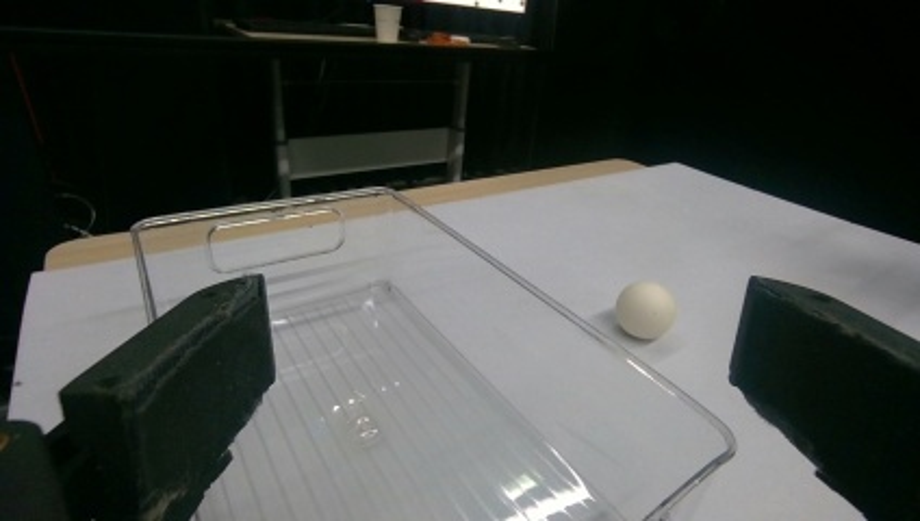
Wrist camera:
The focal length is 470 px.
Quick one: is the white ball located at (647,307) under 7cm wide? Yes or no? yes
